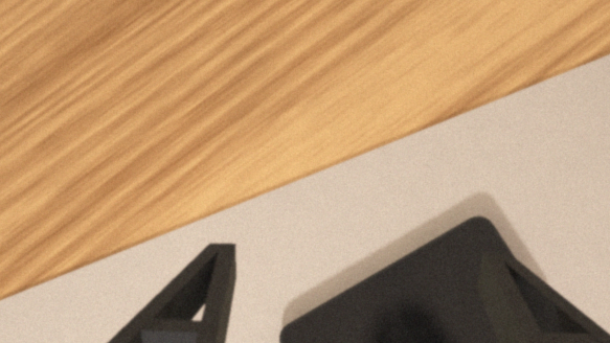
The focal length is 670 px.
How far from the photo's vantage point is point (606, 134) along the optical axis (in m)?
0.404

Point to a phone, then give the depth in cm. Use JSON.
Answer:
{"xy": [408, 305], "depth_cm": 39.3}

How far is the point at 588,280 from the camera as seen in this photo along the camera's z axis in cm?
38.8

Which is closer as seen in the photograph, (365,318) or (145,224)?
(365,318)

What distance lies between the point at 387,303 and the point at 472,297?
49 mm

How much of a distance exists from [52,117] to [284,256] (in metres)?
0.194

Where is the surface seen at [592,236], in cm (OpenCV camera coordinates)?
(16.8, 3.8, 39.3)

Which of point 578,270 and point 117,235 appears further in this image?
point 117,235

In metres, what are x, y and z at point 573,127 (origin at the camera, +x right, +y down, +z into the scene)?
(0.163, -0.027, 0.408)

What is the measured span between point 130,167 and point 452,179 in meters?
0.212

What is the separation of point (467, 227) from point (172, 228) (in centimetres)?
18.7

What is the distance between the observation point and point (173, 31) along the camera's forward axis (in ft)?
1.528

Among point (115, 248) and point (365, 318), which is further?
point (115, 248)

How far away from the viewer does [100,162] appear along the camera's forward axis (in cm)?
45.3

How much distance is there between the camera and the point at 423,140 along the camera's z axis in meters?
0.420

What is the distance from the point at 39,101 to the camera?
0.470 m

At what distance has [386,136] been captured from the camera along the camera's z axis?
42.6cm

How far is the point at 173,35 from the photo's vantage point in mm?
465
